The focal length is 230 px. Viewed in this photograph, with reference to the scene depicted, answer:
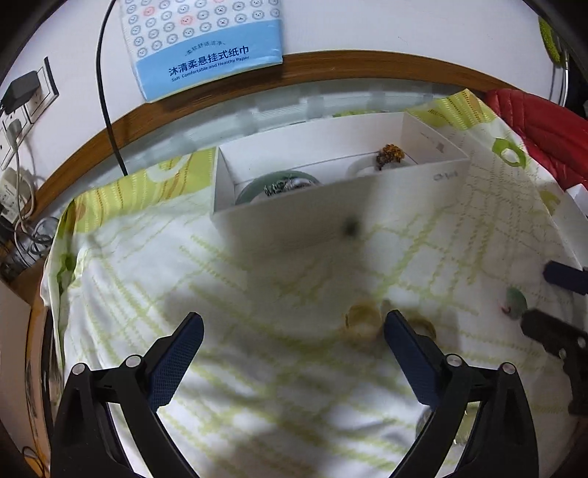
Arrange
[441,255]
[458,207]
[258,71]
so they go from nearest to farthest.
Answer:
[441,255] → [458,207] → [258,71]

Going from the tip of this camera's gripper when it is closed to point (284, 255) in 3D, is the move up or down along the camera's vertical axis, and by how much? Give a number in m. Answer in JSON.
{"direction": "up", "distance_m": 0.031}

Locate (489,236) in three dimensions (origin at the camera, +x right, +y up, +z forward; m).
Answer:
(0.154, 0.011, 0.129)

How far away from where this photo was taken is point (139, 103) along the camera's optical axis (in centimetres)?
19.8

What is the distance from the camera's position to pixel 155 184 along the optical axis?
8.83 inches

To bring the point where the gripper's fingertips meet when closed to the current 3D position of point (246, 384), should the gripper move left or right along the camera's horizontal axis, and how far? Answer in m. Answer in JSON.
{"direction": "left", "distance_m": 0.025}

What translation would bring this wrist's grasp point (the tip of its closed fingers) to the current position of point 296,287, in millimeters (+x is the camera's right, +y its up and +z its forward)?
(1, 13, 3)

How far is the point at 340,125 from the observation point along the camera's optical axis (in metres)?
0.18

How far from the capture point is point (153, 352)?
0.07m

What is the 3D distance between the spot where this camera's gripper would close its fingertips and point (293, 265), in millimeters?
28

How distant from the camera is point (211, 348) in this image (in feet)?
0.38

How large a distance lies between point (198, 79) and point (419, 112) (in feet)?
0.93

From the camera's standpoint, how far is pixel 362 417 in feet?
0.27

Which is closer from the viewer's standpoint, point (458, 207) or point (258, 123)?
point (458, 207)

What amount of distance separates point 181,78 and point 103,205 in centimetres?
19.3

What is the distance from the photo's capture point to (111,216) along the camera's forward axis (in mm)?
210

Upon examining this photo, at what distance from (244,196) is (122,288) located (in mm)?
133

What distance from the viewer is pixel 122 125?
7.38 inches

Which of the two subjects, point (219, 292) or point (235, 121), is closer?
point (219, 292)

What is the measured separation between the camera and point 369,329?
110mm

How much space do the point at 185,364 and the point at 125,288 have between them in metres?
0.11

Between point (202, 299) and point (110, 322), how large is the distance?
3.60 inches

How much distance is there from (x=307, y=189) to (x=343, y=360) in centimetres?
9.0

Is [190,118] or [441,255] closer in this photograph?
[441,255]

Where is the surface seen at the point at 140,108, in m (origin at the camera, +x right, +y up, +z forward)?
(-0.184, 0.168, 0.182)

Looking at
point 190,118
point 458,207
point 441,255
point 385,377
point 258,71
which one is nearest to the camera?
point 385,377

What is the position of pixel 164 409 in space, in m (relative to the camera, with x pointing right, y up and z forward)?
(-0.078, -0.095, 0.093)
